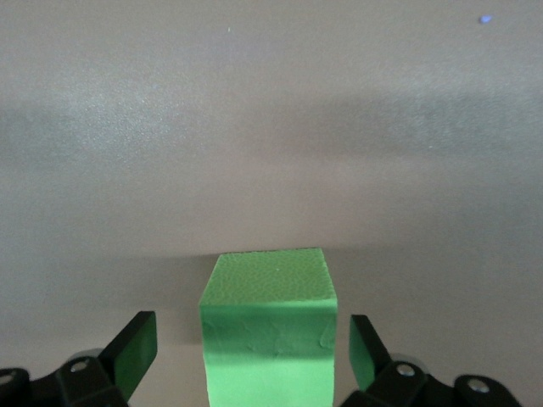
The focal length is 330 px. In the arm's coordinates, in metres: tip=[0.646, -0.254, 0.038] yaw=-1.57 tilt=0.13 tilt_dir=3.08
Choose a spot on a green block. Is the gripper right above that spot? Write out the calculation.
Green block: pixel (268, 303)
Where the gripper would land: (253, 331)
Offset right in the image ≈ 0.009 m
Offset up in the image ≈ 0.024 m
Image right, in the arm's axes = (cos(yaw), sin(yaw)) = (cos(-1.57), sin(-1.57)) = (0.001, -1.000)
Image up, in the arm's axes = (-sin(yaw), cos(yaw)) = (1.000, 0.001)
Move = offset right × image right + offset up × image up = 0.009 × (0.001, -1.000) + 0.024 × (1.000, 0.001) = (0.024, -0.009) m
Target = tip + move = (0.646, -0.254) + (0.024, -0.009) = (0.670, -0.263) m
Distance to move = √(0.024² + (-0.009)²) = 0.026 m
Lined up (within 0.02 m)? 0.026 ≥ 0.02, so no
